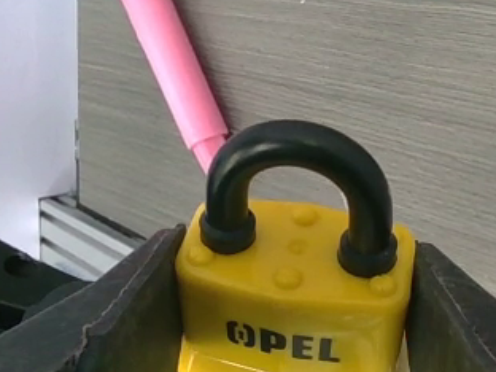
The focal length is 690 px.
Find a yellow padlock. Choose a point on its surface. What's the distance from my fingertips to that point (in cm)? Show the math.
Where the fingertips would meet: pixel (296, 256), depth: about 14.9 cm
Yellow padlock: pixel (294, 271), depth: about 12.5 cm
Ahead = object depth - fingertip depth = 12.5 - 14.9 = -2.4 cm
Right of the fingertips: about 0.0 cm
Down from the fingertips: about 0.0 cm
Distance = sqrt(ahead^2 + right^2 + down^2) = sqrt((-2.4)^2 + 0.0^2 + 0.0^2) = 2.4 cm
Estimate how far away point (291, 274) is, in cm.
12.4
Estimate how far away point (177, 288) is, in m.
0.128
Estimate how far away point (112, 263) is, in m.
0.642
